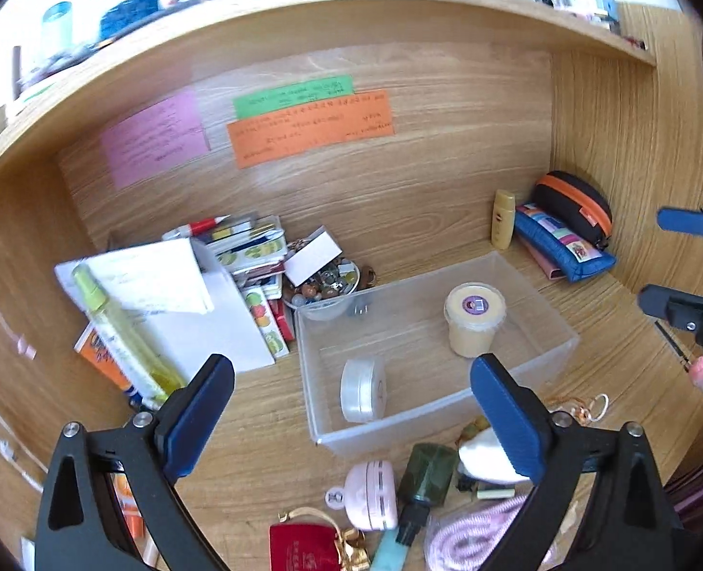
Which sits closer to the camera, the dark green bottle at (425,480) or the round translucent jar at (363,390), in this frame? Answer: The dark green bottle
How far does the yellow spray bottle at (121,333) sit from the dark green bottle at (425,480)? Measure in cm. Answer: 32.2 centimetres
From where the camera stands, is the bead bowl at (326,285) or the pink round gadget at (371,493) closer? Answer: The pink round gadget
Depth to the yellow spray bottle at (121,333), please. Measure in cm. Answer: 24.1 centimetres
